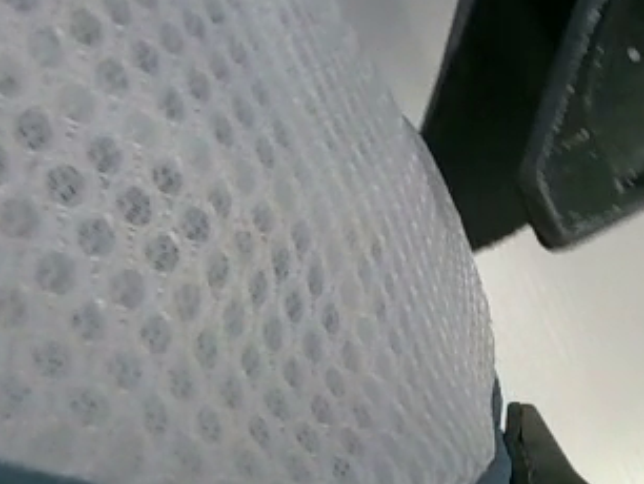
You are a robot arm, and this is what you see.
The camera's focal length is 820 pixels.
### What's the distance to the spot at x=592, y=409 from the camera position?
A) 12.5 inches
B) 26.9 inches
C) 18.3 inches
A

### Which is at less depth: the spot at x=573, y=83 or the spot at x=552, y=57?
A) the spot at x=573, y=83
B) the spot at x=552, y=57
A

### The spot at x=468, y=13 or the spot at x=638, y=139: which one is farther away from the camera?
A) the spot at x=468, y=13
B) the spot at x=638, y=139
A

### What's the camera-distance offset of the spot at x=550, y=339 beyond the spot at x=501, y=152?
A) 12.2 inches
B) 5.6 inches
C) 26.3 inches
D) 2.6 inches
B

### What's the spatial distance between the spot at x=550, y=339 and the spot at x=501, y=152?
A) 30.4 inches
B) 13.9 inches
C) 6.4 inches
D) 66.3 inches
C

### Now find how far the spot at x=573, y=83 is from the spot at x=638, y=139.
0.5 inches

